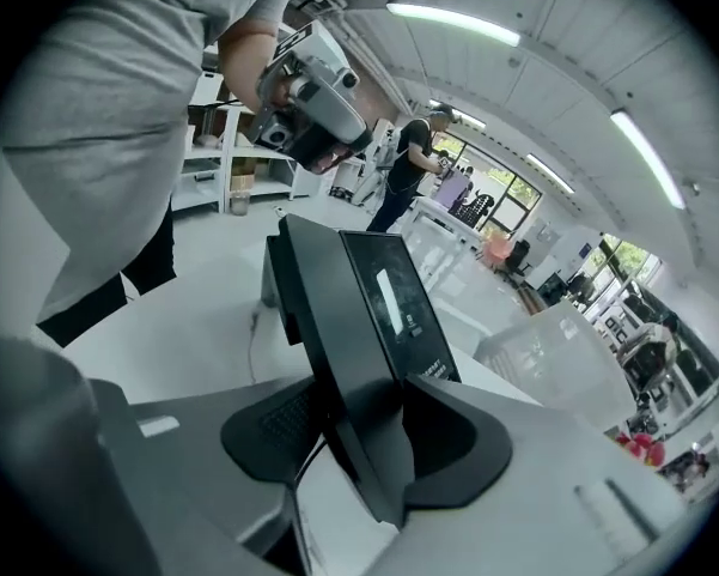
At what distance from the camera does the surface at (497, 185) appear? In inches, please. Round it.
154 inches
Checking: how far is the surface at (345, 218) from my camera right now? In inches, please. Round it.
100 inches
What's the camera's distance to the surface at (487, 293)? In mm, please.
2675 millimetres
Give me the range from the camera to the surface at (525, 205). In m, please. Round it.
3.75 metres
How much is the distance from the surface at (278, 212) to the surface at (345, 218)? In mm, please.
978 millimetres
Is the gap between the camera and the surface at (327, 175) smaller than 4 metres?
yes
